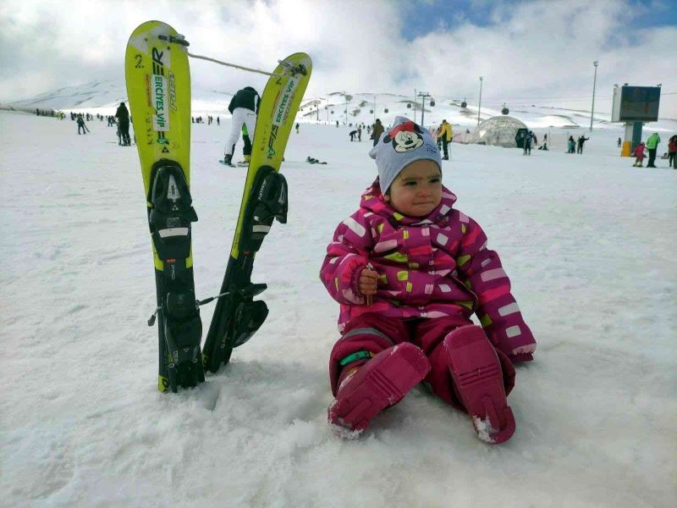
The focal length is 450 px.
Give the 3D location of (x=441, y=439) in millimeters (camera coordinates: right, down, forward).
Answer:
(319, 576, 1399)

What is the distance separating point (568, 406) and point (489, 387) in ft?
1.53

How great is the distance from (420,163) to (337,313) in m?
0.99

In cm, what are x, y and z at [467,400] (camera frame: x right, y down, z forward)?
(39, 44, 137)

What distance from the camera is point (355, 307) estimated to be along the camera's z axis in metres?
1.79

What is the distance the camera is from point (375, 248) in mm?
1869

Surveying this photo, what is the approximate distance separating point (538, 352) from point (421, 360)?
976mm

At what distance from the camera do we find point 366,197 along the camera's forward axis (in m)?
2.03

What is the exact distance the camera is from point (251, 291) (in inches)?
69.2

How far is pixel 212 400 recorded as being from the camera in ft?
5.18

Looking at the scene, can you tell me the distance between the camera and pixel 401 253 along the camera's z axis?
6.01 feet

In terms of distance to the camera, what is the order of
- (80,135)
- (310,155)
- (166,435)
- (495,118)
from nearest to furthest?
(166,435) → (310,155) → (80,135) → (495,118)

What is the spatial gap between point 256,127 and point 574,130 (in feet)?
210

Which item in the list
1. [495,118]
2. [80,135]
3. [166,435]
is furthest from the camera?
[495,118]

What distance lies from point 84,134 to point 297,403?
24.7 metres

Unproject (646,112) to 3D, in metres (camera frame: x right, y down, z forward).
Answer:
(19.76, -9.08, 28.94)

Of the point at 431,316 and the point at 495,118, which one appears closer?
the point at 431,316

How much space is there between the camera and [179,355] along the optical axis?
1.57 meters

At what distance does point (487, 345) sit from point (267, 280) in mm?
1778

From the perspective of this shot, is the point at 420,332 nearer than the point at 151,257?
Yes

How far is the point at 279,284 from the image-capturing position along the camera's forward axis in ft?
9.36

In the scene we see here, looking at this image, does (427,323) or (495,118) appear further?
(495,118)

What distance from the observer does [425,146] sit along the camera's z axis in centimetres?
189
